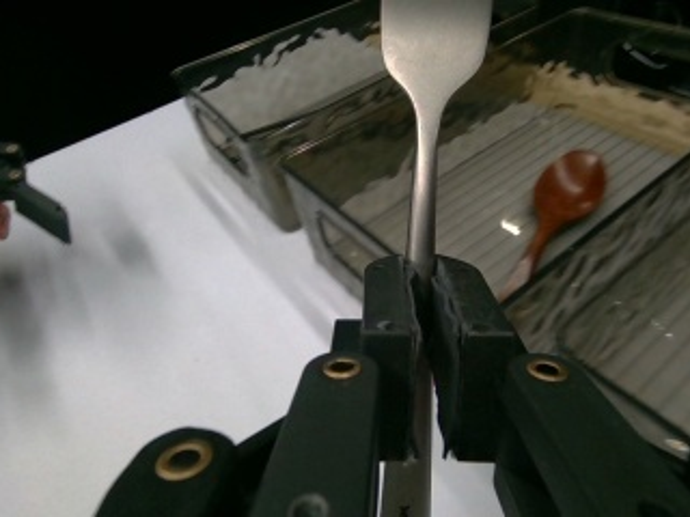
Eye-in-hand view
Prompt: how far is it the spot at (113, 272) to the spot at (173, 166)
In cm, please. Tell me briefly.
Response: My estimate is 13 centimeters.

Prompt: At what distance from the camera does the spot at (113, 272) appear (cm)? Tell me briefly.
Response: It's about 35 centimeters away.

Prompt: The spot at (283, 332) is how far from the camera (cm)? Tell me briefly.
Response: That's 27 centimeters.

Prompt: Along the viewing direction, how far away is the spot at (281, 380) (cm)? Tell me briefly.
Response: 25 centimeters from the camera.

